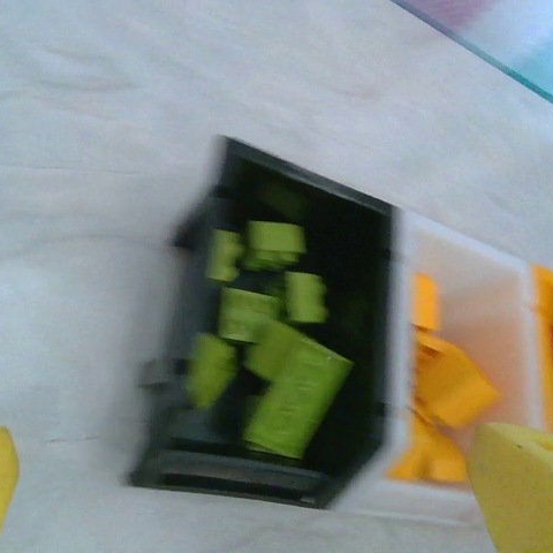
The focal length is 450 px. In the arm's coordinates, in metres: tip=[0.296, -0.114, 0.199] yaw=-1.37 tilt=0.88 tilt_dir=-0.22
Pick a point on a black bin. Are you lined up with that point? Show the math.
Black bin: pixel (194, 452)
Spot straight below the gripper: (95, 438)
Error right in the image: about 0.041 m
Error up in the image: about -0.006 m
Image right, in the arm's axes = (cos(yaw), sin(yaw)) = (cos(-1.37), sin(-1.37)) = (0.199, -0.980)
Image up, in the arm's axes = (-sin(yaw), cos(yaw)) = (0.980, 0.199)
Move = error right * image right + error up * image up = 0.041 * (0.199, -0.980) + (-0.006) * (0.980, 0.199) = (0.002, -0.041) m
New position = tip + move = (0.296, -0.114) + (0.002, -0.041) = (0.298, -0.155) m
Distance to move = sqrt(0.002^2 + (-0.041)^2) = 0.041 m
Lined up (within 0.02 m)? 0.041 >= 0.02, so no
